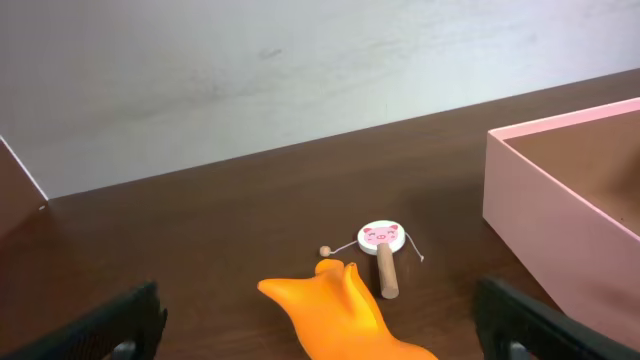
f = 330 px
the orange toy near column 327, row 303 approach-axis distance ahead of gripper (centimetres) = 9
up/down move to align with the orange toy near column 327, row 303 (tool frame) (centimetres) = 10 down
